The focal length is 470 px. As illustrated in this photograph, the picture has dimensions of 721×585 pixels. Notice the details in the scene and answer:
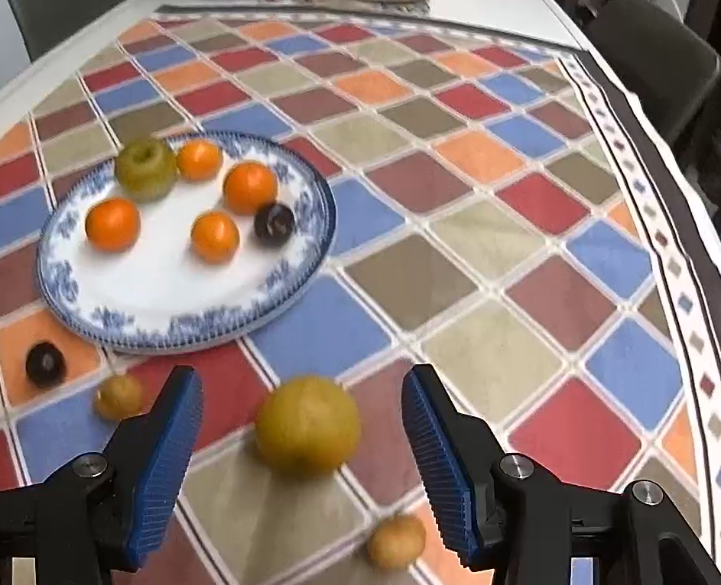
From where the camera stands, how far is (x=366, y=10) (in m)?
0.646

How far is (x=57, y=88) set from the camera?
17.96 inches

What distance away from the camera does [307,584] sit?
7.29 inches

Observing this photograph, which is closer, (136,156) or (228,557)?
(228,557)

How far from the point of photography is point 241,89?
0.453 meters

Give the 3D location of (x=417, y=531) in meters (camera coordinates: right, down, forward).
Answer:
(0.027, 0.104, 0.186)

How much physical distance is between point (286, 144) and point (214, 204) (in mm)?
97

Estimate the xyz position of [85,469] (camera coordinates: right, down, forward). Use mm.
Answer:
(-48, 33, 70)

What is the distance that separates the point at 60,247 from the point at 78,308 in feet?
0.215

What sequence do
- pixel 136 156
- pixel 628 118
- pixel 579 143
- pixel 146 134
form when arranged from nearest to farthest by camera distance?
pixel 136 156 < pixel 146 134 < pixel 579 143 < pixel 628 118

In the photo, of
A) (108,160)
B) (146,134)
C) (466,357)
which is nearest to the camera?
(466,357)

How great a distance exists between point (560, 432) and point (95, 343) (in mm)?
276

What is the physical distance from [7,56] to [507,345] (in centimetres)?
131.3

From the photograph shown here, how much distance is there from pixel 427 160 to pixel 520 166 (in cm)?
8.7

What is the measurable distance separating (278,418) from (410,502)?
3.14 inches

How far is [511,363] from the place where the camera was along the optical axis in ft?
0.884

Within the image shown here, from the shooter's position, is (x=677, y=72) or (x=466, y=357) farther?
(x=677, y=72)

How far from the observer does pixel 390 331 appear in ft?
0.912

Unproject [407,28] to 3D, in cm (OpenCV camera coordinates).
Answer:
(7.7, -37.6, 60.2)

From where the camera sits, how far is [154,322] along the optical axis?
0.835 feet

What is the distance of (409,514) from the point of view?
0.643ft

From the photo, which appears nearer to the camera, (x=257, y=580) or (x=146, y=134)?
(x=257, y=580)

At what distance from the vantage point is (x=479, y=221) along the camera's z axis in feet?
1.131
